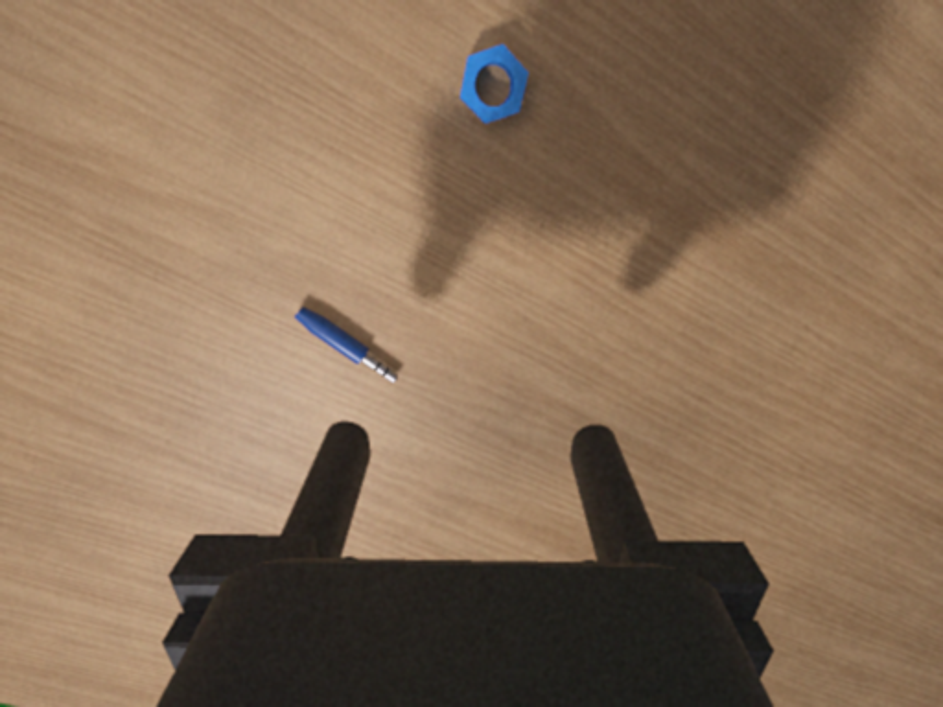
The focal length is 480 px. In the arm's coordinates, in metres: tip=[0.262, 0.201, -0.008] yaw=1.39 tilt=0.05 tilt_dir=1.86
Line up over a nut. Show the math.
Nut: pixel (514, 83)
Where the gripper would land: (465, 363)
Offset right in the image: about 0.012 m
Offset up in the image: about 0.086 m
Image right, in the arm's axes = (cos(yaw), sin(yaw)) = (cos(1.39), sin(1.39)) = (0.180, 0.984)
Image up, in the arm's axes = (-sin(yaw), cos(yaw)) = (-0.984, 0.180)
Move = offset right * image right + offset up * image up = 0.012 * (0.180, 0.984) + 0.086 * (-0.984, 0.180) = (-0.082, 0.027) m
New position = tip + move = (0.262, 0.201) + (-0.082, 0.027) = (0.180, 0.228) m
Length of the move = sqrt((-0.082)^2 + 0.027^2) = 0.086 m
Lined up before moving (within 0.02 m)? 0.086 >= 0.02, so no
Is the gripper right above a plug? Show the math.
Plug: pixel (341, 341)
Where the gripper would land: (465, 363)
Offset right in the image: about -0.041 m
Offset up in the image: about 0.012 m
Image right, in the arm's axes = (cos(yaw), sin(yaw)) = (cos(1.39), sin(1.39)) = (0.180, 0.984)
Image up, in the arm's axes = (-sin(yaw), cos(yaw)) = (-0.984, 0.180)
Move = offset right * image right + offset up * image up = -0.041 * (0.180, 0.984) + 0.012 * (-0.984, 0.180) = (-0.019, -0.038) m
New position = tip + move = (0.262, 0.201) + (-0.019, -0.038) = (0.243, 0.163) m
Length of the move = sqrt((-0.019)^2 + (-0.038)^2) = 0.042 m
Lined up (within 0.02 m)? 0.042 >= 0.02, so no
